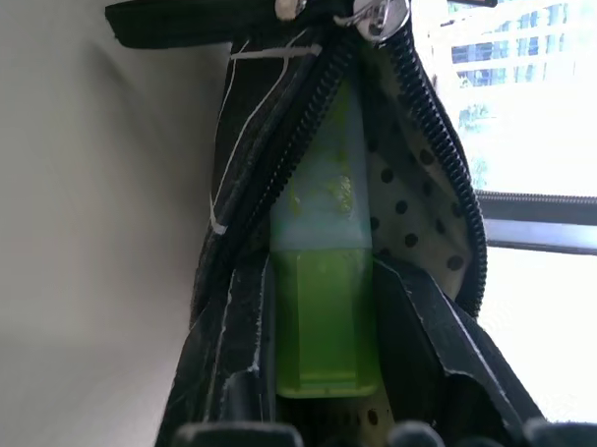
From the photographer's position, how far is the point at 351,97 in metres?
0.092

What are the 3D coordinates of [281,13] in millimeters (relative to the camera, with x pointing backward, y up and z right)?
(-76, 42, -3)

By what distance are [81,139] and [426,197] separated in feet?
0.307

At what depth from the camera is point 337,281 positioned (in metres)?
0.087

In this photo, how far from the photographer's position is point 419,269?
82mm

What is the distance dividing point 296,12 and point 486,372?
2.81 inches

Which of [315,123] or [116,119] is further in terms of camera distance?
[116,119]

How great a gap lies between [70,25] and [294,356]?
0.339 ft

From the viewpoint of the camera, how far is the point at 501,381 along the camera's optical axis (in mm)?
58

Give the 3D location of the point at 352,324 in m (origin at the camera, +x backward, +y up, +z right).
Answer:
(-0.086, -0.022, 0.012)

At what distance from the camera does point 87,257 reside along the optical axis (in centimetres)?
10.7

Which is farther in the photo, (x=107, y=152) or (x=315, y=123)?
(x=107, y=152)

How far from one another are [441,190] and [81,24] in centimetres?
10.5

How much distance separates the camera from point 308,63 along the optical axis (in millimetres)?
75

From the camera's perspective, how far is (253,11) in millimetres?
80

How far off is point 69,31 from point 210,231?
0.069 meters

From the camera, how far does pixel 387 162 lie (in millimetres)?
92

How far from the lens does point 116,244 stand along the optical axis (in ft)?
0.376

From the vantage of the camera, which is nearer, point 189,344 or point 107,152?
point 189,344

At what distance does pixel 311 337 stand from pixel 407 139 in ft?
0.163

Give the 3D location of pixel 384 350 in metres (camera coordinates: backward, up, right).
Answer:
(-0.083, -0.027, 0.018)
